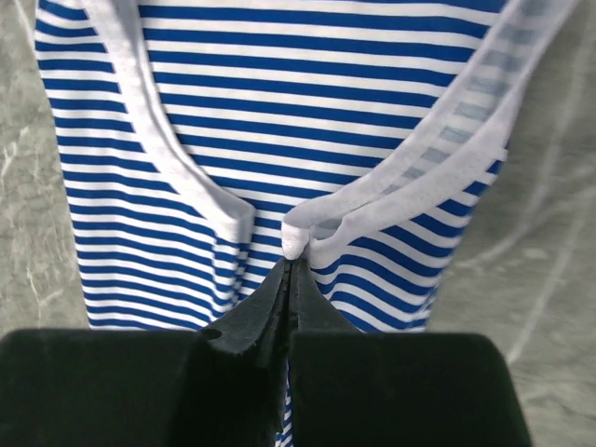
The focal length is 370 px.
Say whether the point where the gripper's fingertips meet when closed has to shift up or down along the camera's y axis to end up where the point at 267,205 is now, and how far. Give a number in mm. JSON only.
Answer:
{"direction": "up", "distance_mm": 26}

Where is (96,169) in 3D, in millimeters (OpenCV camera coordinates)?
(-111, -28, 192)

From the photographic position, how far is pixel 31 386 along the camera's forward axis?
0.031 metres

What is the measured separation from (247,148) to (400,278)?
3.75 inches

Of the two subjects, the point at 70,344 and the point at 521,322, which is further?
the point at 521,322

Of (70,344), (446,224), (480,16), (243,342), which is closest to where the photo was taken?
(70,344)

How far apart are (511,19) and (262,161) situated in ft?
0.374

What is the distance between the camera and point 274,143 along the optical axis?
169 mm

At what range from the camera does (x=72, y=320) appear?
0.253 meters

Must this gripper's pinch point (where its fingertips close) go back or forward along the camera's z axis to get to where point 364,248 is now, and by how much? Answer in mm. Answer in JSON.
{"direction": "forward", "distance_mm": 22}

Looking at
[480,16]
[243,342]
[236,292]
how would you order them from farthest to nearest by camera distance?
[236,292], [480,16], [243,342]

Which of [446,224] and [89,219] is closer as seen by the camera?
[446,224]

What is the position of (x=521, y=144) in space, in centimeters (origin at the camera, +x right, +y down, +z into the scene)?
(9.0, -3.2, 15.1)

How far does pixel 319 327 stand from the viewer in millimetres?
78

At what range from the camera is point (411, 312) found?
17.8 centimetres

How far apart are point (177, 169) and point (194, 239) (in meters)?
0.040

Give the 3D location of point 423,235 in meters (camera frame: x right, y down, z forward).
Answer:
(0.052, 0.006, 0.162)

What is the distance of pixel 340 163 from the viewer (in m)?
0.165

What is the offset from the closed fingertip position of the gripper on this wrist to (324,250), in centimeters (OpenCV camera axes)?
(1.4, -0.6, 1.2)

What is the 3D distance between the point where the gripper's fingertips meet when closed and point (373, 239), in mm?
43

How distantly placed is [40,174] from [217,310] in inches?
5.27

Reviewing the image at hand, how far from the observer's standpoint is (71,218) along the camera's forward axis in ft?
0.669

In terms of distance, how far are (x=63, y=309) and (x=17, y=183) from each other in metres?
0.089

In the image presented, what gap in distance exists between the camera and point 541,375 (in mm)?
183

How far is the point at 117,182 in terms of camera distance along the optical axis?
195mm

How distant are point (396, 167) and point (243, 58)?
0.082 metres

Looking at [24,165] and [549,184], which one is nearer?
[549,184]
